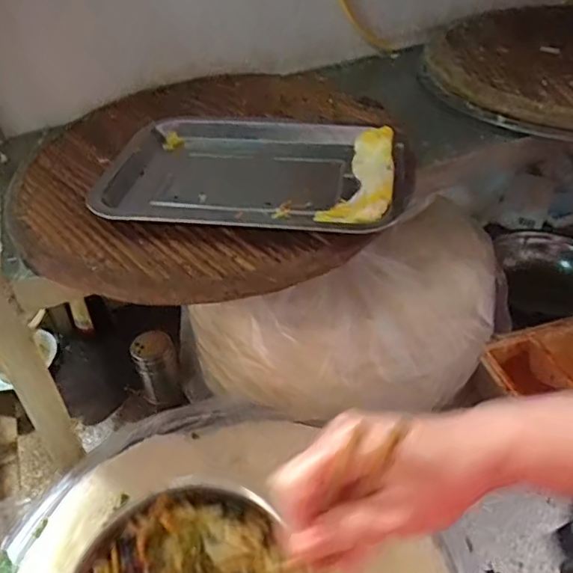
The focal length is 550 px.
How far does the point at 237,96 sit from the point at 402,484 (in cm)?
50.4

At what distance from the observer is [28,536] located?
0.494 m

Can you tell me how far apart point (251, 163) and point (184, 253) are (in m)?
0.145

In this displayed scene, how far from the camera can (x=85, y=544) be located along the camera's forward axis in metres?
0.484

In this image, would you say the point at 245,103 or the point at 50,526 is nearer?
the point at 50,526

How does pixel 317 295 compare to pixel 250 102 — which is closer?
pixel 317 295

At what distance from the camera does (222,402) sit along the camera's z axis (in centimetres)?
62.0

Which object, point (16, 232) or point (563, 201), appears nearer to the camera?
point (16, 232)

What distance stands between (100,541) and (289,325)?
25.6 centimetres

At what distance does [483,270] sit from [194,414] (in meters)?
0.360

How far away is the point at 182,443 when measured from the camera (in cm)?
59.6

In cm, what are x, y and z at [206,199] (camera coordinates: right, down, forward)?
(-6.9, -7.5, 47.8)

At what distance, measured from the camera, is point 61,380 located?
80.2 cm

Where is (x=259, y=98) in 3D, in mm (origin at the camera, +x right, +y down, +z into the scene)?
(-31, -217, 638)

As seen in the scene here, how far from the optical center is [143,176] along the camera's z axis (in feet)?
1.678

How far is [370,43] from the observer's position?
0.751 m

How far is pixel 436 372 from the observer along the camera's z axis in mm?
557

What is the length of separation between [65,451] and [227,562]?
0.792 ft

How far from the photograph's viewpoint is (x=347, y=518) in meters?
0.271

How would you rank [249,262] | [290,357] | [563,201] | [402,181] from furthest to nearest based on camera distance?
1. [563,201]
2. [290,357]
3. [402,181]
4. [249,262]

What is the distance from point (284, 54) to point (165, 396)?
0.484 metres

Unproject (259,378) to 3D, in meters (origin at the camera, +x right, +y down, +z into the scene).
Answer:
(-0.030, 0.102, 0.613)

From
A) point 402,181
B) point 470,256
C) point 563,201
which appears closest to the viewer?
point 402,181
